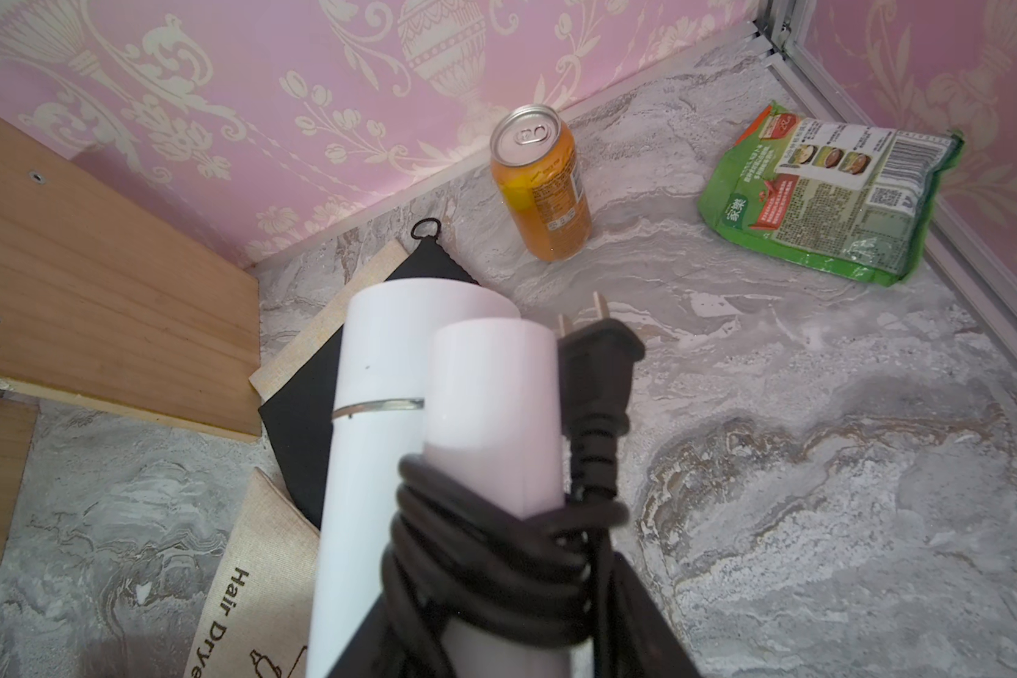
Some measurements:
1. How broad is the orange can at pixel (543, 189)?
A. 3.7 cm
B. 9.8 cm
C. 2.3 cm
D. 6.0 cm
D
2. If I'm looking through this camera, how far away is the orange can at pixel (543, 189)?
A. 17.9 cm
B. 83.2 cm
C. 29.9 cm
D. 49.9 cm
C
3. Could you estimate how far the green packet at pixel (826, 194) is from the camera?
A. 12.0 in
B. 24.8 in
A
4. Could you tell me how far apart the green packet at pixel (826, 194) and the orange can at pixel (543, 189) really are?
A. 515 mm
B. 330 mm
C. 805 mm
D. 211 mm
D
